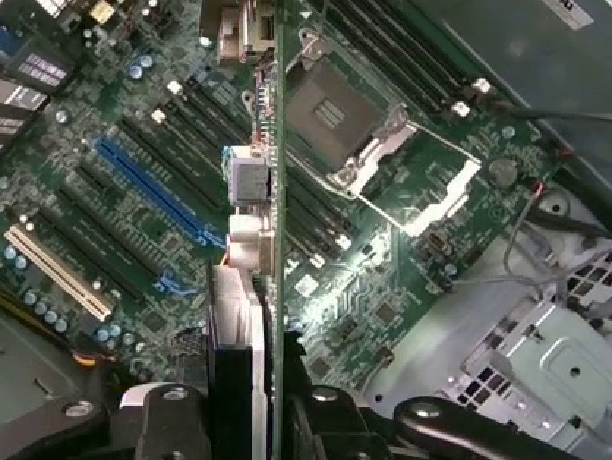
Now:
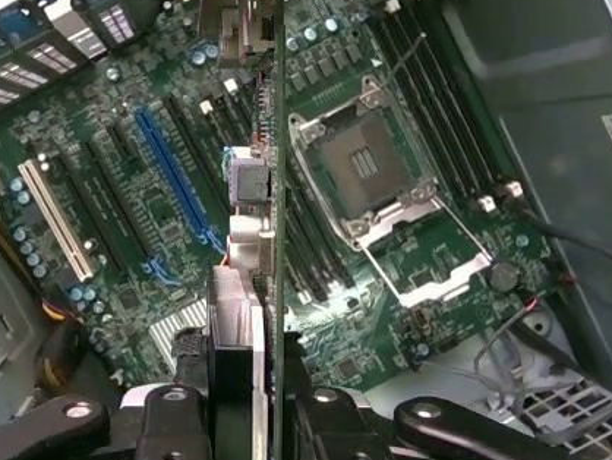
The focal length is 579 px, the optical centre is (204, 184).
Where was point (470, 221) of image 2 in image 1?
[451, 132]
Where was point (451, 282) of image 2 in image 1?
[450, 197]
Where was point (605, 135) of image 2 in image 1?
[542, 5]
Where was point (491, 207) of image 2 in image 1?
[465, 111]
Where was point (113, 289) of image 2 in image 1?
[136, 317]
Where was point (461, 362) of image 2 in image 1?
[492, 269]
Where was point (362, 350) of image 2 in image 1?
[393, 291]
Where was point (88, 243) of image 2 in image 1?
[96, 283]
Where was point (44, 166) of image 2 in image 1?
[29, 226]
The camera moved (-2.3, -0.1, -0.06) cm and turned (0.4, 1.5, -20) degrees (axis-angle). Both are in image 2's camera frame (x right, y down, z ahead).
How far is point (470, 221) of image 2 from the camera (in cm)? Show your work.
Same point in image 1: (451, 132)
Lens distortion: small
Corrected for the turn = (451, 132) rotated by (-0.4, -1.5, 20) degrees = (436, 221)
Parallax in x = 436 − 470 = -34 px
Pixels from centre = 436 − 204 = 232 px
Depth = (focal length × move right − pixels from centre × move ahead) / parallax = (579 × (-2.3) − 232 × (-0.06)) / (-34) = (-1331.7 − (-13.92)) / (-34) = -1317.78 / (-34) = 38.8 cm
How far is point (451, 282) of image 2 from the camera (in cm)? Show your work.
Same point in image 1: (450, 197)
Lens distortion: small
Corrected for the turn = (450, 197) rotated by (-0.4, -1.5, 20) degrees = (413, 281)
Parallax in x = 413 − 451 = -38 px
Pixels from centre = 413 − 204 = 209 px
Depth = (focal length × move right − pixels from centre × move ahead) / parallax = (579 × (-2.3) − 209 × (-0.06)) / (-38) = (-1331.7 − (-12.54)) / (-38) = -1319.16 / (-38) = 34.7 cm
